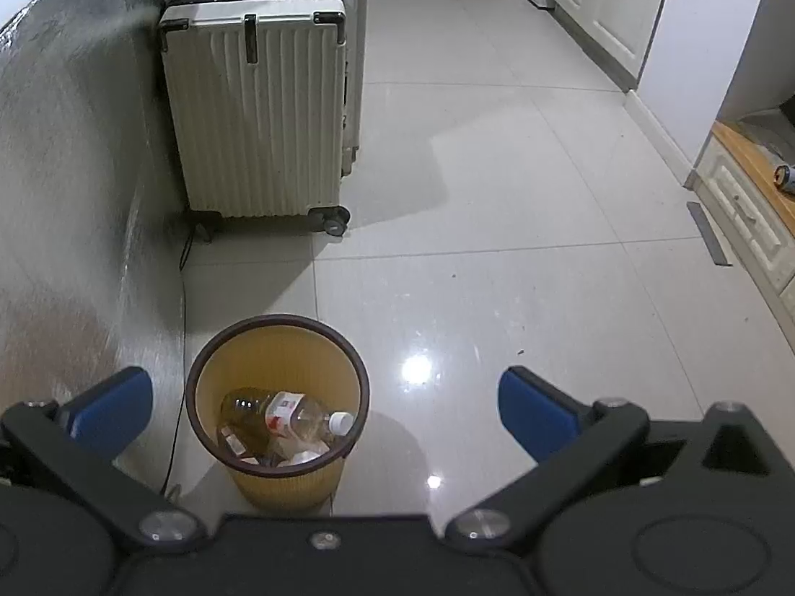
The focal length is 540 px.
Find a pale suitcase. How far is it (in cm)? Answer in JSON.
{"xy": [255, 61], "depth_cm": 94.2}
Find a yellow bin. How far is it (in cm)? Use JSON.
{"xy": [279, 351], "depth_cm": 81.2}
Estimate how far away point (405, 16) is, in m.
2.234
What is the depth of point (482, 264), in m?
1.209
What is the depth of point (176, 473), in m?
0.856
